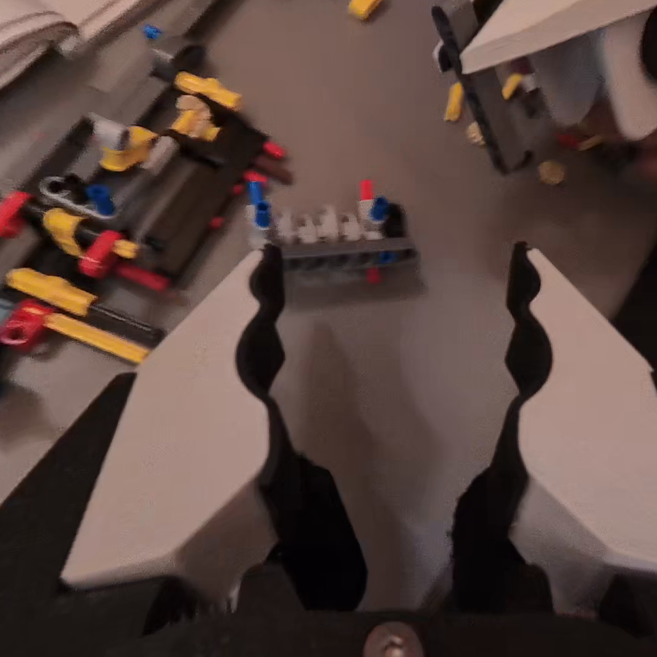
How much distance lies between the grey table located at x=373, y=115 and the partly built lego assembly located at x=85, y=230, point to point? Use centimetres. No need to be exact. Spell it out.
Thirteen centimetres
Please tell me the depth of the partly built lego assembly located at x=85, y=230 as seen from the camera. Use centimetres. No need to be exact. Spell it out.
Sixteen centimetres
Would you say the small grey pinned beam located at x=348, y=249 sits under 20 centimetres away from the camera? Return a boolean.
True
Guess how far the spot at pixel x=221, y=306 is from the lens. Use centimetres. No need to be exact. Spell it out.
Eleven centimetres
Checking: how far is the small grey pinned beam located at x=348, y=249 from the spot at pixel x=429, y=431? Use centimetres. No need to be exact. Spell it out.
Seven centimetres
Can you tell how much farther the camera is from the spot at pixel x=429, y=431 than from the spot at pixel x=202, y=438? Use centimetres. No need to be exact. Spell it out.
Ten centimetres
